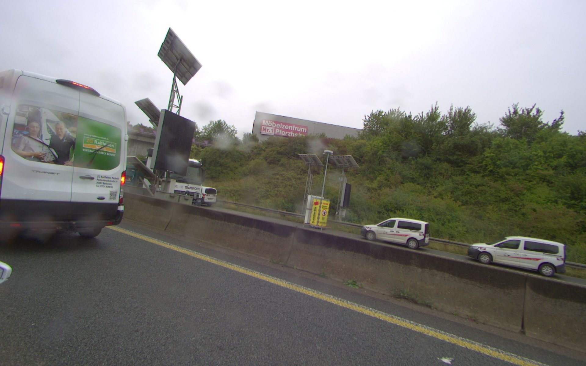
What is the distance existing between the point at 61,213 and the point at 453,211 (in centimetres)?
2638

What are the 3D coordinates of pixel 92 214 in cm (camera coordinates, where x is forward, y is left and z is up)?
(517, 347, -39)

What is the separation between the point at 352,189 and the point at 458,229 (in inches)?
460

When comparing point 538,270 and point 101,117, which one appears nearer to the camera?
point 101,117

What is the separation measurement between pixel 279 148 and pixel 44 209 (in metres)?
40.8

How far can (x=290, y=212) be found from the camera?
2740cm

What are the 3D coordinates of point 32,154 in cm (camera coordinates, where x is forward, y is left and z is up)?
(452, 393, 53)

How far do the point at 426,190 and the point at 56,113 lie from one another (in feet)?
95.5

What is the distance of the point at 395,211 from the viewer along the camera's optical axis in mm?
27559

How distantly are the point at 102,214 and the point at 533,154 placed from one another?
32865 mm

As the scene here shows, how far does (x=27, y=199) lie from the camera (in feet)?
14.7

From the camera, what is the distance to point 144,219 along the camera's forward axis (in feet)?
29.3

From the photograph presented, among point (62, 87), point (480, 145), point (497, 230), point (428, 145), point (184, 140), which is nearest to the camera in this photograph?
point (62, 87)

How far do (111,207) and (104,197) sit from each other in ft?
0.76

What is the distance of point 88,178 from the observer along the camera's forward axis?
5.12 m

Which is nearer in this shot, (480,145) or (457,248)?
(457,248)

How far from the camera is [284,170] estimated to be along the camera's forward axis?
42.2m

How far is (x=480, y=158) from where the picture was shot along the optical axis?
99.5ft

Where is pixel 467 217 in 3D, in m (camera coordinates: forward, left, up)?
(24.41, -14.03, -2.09)

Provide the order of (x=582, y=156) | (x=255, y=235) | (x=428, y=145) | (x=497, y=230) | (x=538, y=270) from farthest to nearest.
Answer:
(x=428, y=145) > (x=582, y=156) > (x=497, y=230) > (x=538, y=270) > (x=255, y=235)

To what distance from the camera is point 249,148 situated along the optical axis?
49.3 m

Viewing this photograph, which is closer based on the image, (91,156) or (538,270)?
(91,156)

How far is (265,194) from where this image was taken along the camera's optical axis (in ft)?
118
